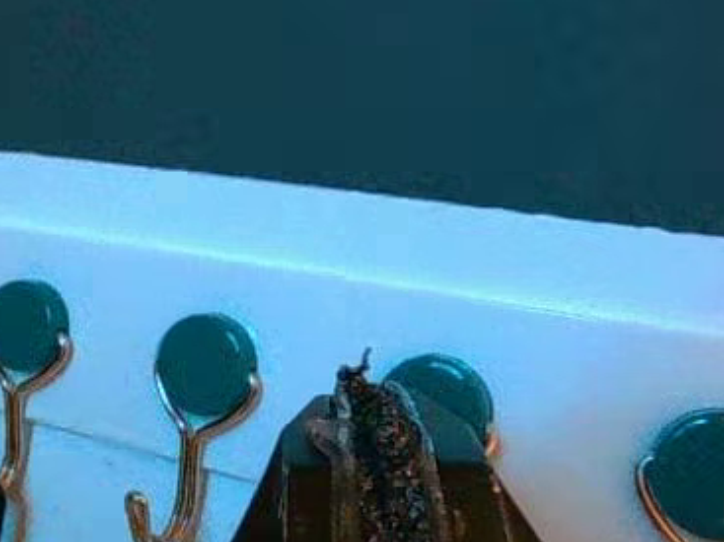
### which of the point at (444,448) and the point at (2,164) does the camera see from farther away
the point at (2,164)

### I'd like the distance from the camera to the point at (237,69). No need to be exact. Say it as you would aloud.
fifteen centimetres

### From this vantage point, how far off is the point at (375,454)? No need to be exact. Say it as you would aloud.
nine centimetres

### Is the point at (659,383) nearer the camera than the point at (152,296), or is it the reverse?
the point at (659,383)

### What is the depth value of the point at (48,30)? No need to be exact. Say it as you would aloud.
seventeen centimetres

